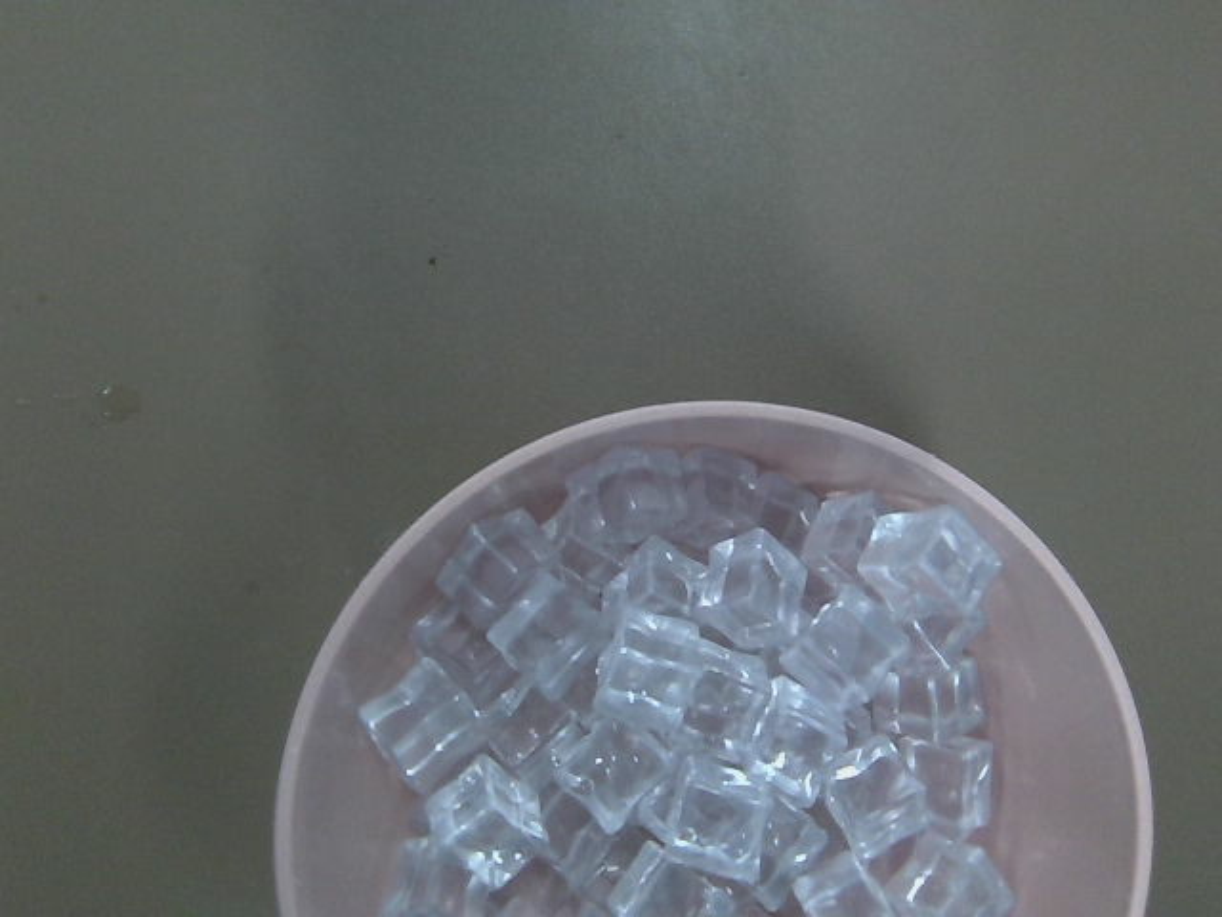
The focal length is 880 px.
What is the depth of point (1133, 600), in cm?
30.1
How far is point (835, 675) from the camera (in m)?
0.237
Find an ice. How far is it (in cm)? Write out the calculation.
Pixel: (753, 587)
Edge pixels: (751, 530), (751, 648)
Size in the image = 648 - 530 = 118 px
Physical size ≈ 3.2 cm
Depth = focal length · physical size / size in the image = 880 · 3.2 / 118 = 23.9 cm
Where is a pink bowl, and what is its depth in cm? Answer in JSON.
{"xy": [1072, 831], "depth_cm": 22.3}
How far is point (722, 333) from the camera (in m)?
0.295
